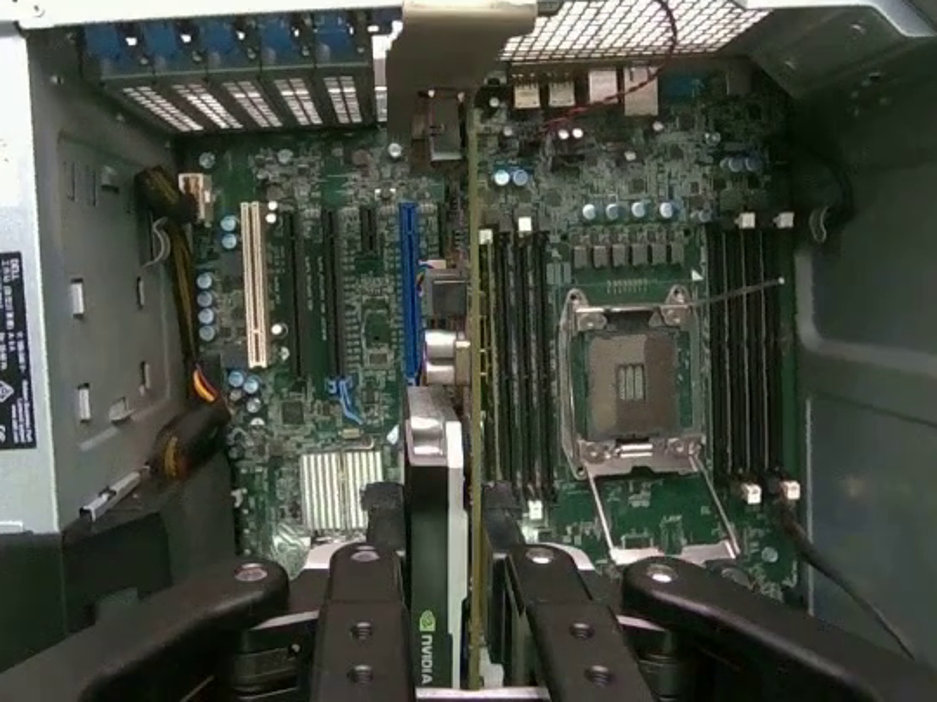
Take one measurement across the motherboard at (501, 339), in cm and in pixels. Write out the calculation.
True size ~ 31.9 cm
Opposite edges: (202, 351), (791, 329)
Size in the image = sqrt((791 - 202)**2 + (351 - 329)**2) = 589 px
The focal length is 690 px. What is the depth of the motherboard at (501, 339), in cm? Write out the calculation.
Distance from the camera = focal length * true size / size in the image = 690 * 31.9 / 589 = 37.4 cm
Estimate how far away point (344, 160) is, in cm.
36.7
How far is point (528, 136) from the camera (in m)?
0.364
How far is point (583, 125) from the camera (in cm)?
36.4
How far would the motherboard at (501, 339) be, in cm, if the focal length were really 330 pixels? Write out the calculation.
Distance from the camera = focal length * true size / size in the image = 330 * 31.9 / 589 = 17.9 cm
